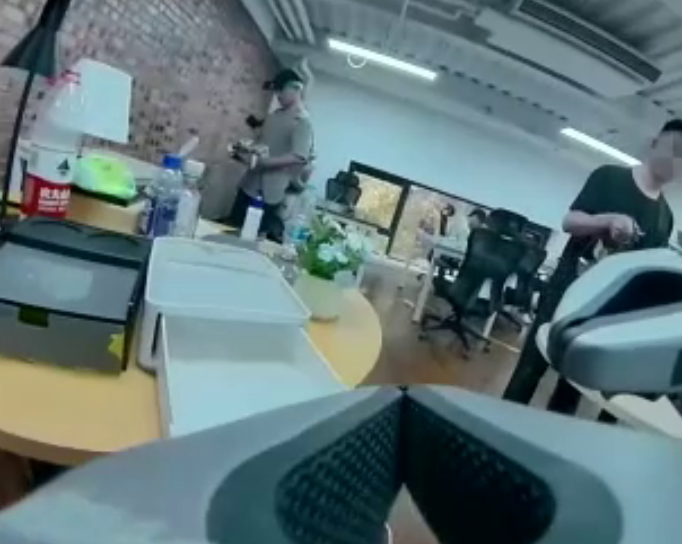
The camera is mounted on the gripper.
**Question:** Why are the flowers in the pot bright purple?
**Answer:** They're not purple; they're white.

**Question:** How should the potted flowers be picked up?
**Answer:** Grip the pot gently from its sides and keep it upright, avoiding the petals.

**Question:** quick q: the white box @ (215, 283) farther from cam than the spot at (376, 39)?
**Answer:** no

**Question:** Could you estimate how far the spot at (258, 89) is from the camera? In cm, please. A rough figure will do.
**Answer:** 346 centimetres

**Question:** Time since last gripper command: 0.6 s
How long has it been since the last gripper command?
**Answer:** It has been 0.6 seconds since the last gripper command.

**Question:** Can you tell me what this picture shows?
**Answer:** It shows an office-like room seen from beside a gripper, with containers, bottles and flowers on a round wooden table and people standing in the background.

